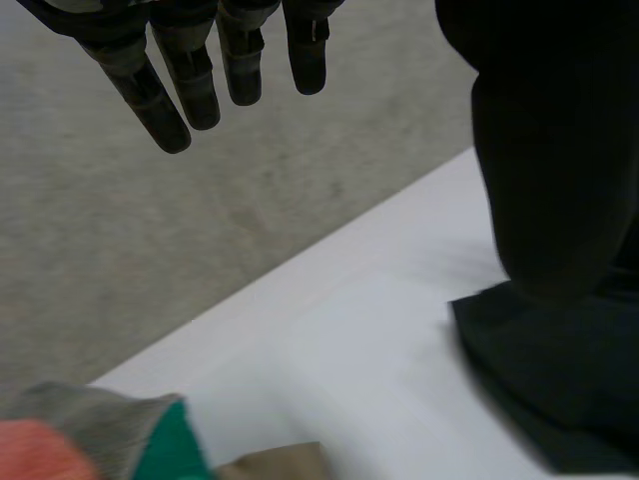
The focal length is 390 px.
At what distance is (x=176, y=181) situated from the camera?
58.6 cm

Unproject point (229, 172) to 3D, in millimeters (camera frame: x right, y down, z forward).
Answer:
(-145, -113, 623)

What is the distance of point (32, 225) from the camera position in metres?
0.505

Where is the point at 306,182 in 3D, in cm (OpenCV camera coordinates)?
(-2.6, -10.8, 69.5)

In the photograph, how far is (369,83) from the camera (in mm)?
726

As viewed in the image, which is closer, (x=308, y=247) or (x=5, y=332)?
(x=5, y=332)

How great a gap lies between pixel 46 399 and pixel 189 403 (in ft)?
0.455

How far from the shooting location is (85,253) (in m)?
0.542

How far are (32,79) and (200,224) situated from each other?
27.6 cm

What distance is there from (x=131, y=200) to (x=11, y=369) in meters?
0.274

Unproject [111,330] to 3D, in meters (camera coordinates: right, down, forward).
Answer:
(-0.310, 0.129, 0.577)

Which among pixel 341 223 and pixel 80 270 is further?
pixel 341 223

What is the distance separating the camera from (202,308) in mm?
641

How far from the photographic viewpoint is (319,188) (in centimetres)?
71.2

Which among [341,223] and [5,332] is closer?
[5,332]

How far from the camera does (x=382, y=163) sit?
774mm

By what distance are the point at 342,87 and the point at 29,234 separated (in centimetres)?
53.3

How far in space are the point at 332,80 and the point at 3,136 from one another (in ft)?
1.594

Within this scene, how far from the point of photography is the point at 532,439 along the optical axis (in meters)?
0.275

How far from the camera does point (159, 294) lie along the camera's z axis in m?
0.602

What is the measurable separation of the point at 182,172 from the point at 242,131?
0.115 m
